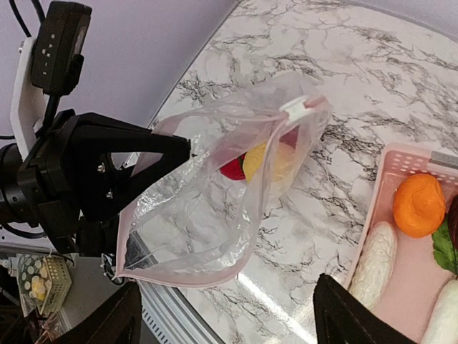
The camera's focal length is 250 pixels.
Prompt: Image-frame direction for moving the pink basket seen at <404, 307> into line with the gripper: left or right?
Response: left

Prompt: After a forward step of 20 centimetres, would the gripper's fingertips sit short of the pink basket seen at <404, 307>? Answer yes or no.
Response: No

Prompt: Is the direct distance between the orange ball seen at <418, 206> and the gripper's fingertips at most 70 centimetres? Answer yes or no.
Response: Yes

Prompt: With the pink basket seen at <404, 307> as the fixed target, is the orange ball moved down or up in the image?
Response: down

